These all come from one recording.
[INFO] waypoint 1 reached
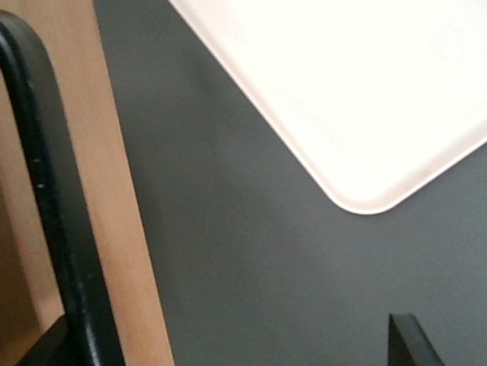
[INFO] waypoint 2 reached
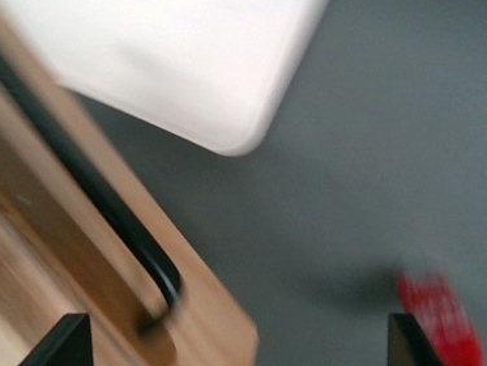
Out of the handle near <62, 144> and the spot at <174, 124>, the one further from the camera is the spot at <174, 124>.
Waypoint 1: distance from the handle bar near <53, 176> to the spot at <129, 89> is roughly 297 millimetres
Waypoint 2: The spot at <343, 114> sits 466 millimetres from the camera.
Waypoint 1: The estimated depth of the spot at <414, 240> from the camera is 391 millimetres.
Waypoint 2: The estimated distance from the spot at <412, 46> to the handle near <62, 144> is 341 millimetres.
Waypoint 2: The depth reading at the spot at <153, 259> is 214 millimetres.
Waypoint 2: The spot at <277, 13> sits 444 millimetres from the camera.
